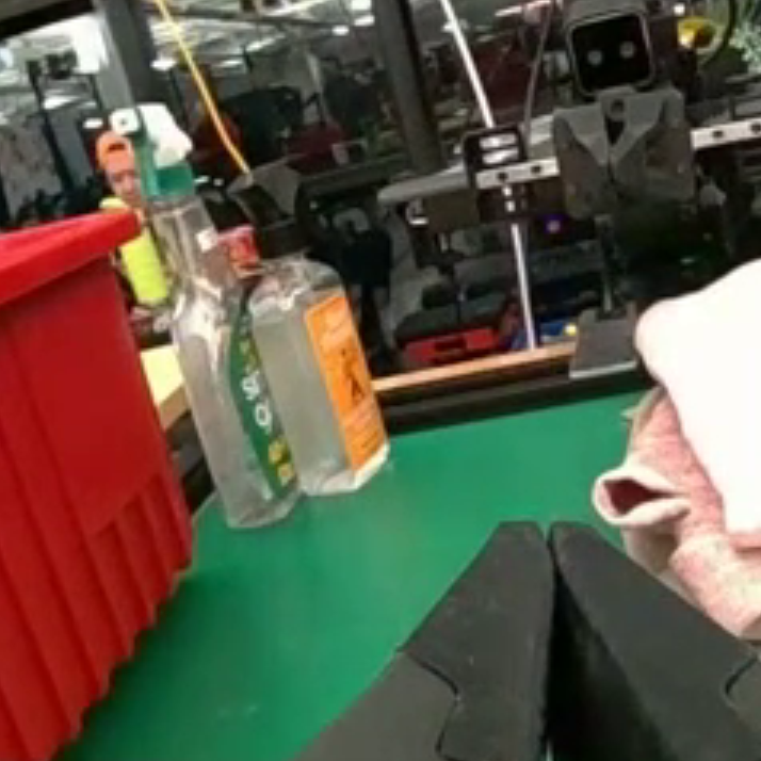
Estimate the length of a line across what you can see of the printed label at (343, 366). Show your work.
Real span: about 11.7 cm
Edges: (322, 301), (372, 457)
Span in the image = sqrt((372 - 322)^2 + (457 - 301)^2) = 164 px
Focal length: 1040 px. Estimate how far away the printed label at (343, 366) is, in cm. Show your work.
Depth = focal length * real span / span in the image = 1040 * 11.7 / 164 = 74.2 cm
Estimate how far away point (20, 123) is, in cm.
359.2
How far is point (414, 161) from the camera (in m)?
1.26
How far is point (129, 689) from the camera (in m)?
0.52
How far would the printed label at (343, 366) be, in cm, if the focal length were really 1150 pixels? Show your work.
Depth = focal length * real span / span in the image = 1150 * 11.7 / 164 = 82.0 cm
